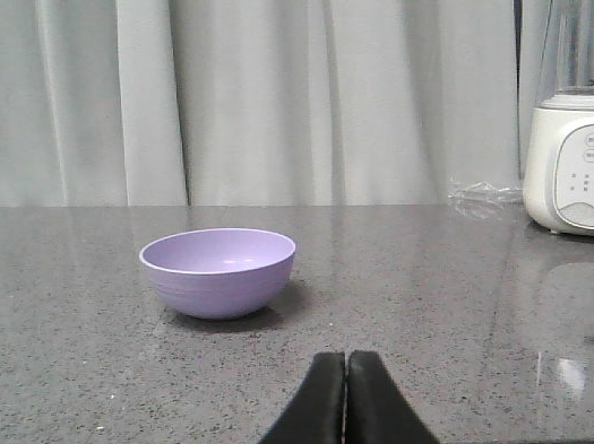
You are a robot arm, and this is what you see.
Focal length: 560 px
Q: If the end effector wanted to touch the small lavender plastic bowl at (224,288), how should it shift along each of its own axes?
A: left: 95 mm, down: 115 mm and forward: 304 mm
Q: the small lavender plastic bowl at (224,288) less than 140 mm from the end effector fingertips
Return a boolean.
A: false
